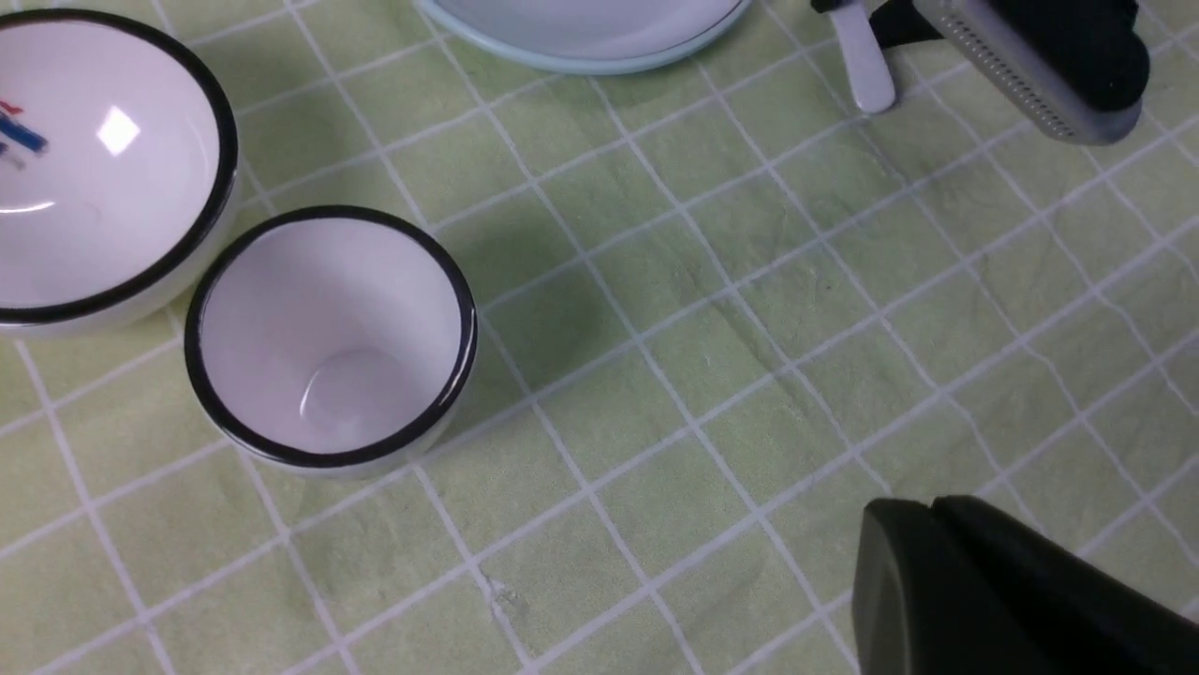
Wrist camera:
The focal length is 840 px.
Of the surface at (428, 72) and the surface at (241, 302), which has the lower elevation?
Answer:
The surface at (428, 72).
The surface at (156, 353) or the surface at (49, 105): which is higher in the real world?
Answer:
The surface at (49, 105).
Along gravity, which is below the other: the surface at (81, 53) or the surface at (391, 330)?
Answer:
The surface at (391, 330).
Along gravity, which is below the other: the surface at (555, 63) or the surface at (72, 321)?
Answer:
The surface at (555, 63).
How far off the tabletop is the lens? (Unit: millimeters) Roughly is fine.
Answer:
302 mm.
